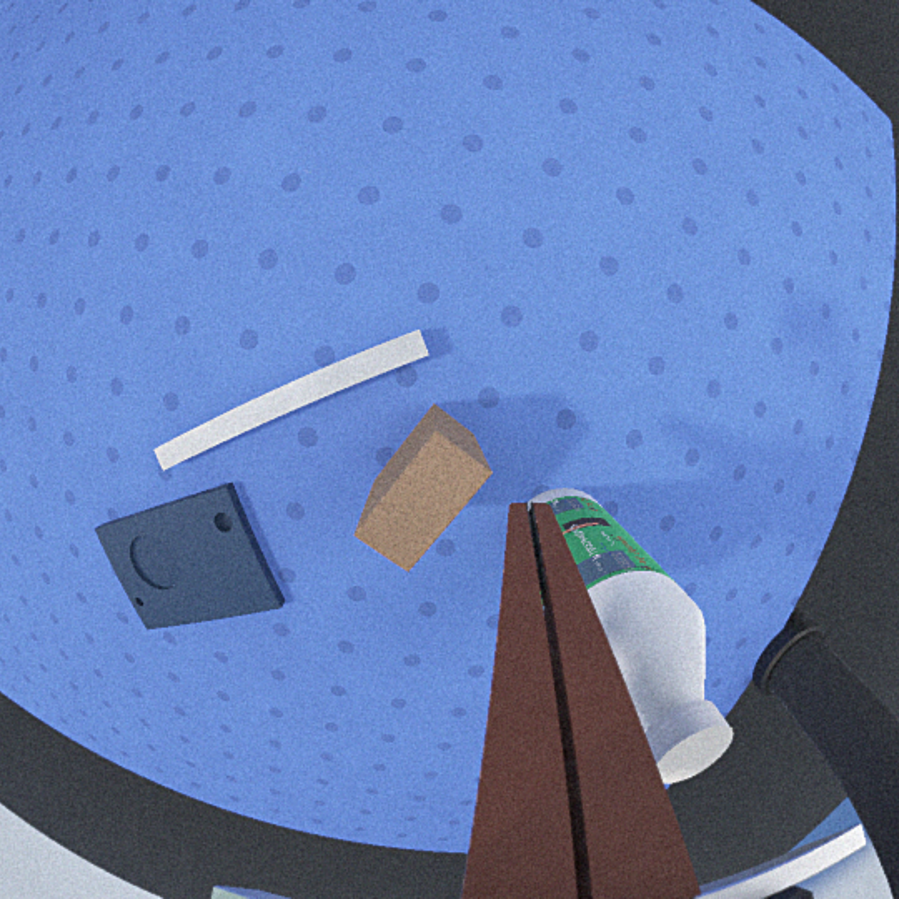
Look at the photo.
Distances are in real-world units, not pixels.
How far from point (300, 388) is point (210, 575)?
About 0.148 m.

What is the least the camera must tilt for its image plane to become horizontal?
About 14°.

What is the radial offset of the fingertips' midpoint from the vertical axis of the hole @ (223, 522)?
About 0.174 m.

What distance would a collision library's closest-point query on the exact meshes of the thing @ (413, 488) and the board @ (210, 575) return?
About 0.090 m.

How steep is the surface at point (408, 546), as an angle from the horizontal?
About 0°.

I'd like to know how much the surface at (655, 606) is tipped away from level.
About 60°.

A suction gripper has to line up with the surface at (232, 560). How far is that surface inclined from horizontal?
About 0°.

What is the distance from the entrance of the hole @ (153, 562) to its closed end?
About 0.004 m.

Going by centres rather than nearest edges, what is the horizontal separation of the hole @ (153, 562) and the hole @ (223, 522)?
About 0.076 m.

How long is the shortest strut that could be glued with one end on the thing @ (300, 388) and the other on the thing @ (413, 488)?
About 0.027 m.

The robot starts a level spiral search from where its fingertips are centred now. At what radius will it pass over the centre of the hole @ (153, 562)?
About 0.249 m.

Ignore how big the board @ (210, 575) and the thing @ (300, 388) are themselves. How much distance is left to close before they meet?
About 0.023 m.

